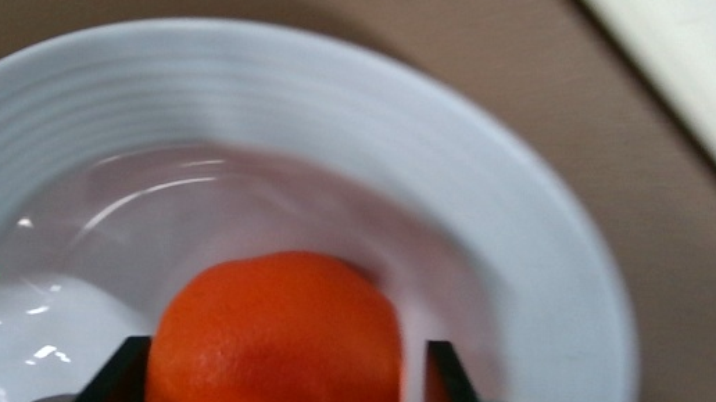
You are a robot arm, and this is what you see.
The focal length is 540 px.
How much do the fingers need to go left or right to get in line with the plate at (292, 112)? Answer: Just about 0.002 m right.
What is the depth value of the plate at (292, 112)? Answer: The depth is 0.141 m.
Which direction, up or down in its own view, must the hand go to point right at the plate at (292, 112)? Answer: Move up in the image.
